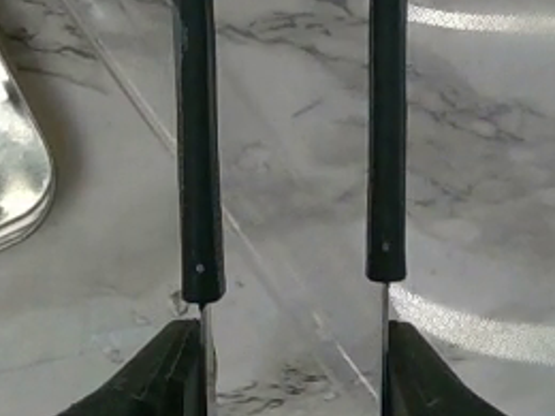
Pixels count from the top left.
Quick one: depth of the surface at (x=252, y=184)? I need it in m. Answer: 0.225 metres
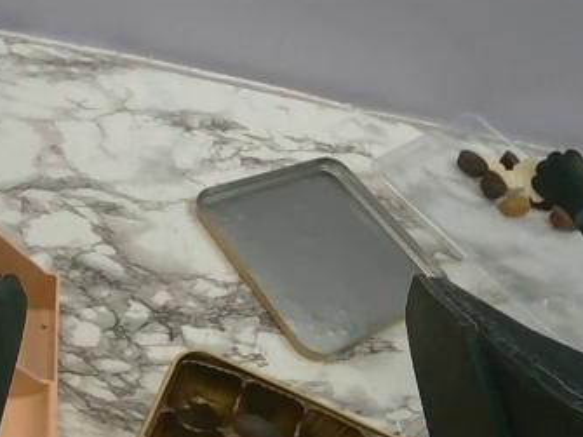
Quick one: depth of the surface at (x=321, y=73)? I need it in m. Answer: 0.787 metres
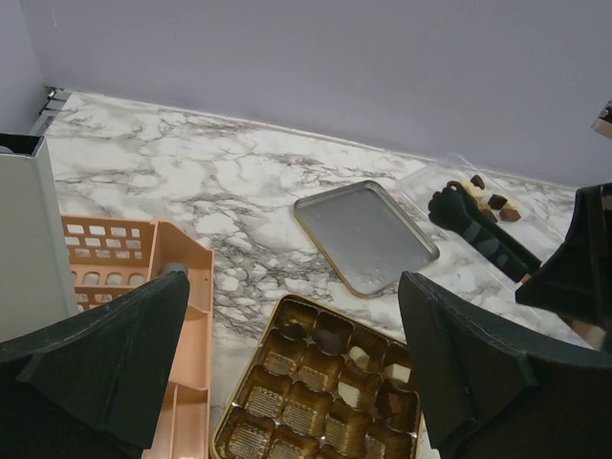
Quick one: depth of the surface at (x=530, y=280)? I need it in m. Answer: 0.323 metres
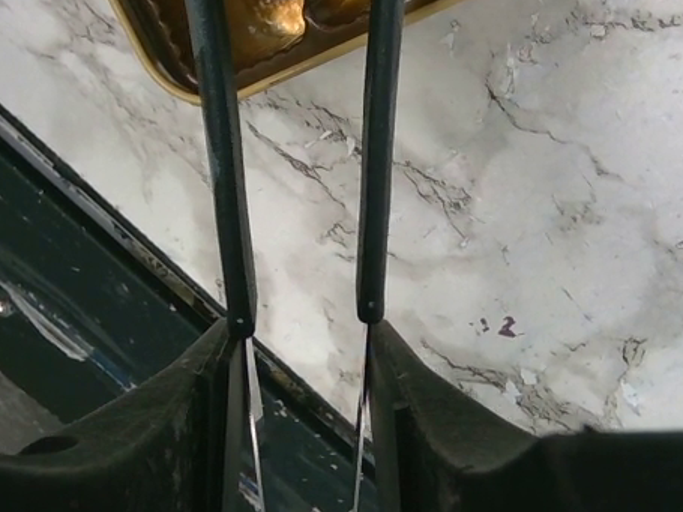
Quick one: depth of the surface at (x=397, y=421)? I need it in m. Answer: 0.083 metres
